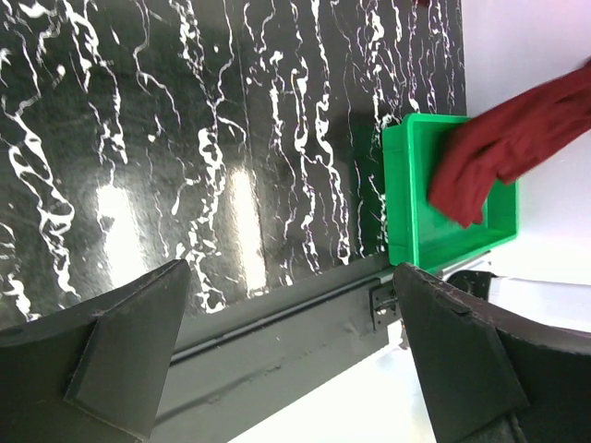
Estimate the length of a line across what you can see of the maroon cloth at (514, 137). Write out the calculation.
Physical size ≈ 11.7 cm
Opposite edges: (491, 110), (537, 164)
Apparent size = sqrt((537 - 491)^2 + (164 - 110)^2) = 71 px
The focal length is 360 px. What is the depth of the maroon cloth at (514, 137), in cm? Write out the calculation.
Depth = focal length * physical size / apparent size = 360 * 11.7 / 71 = 59.3 cm
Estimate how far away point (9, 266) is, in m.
0.296
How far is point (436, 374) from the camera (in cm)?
10.8
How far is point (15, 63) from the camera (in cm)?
29.1
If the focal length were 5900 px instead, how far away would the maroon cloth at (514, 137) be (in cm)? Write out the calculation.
Depth = focal length * physical size / apparent size = 5900 * 11.7 / 71 = 972.3 cm
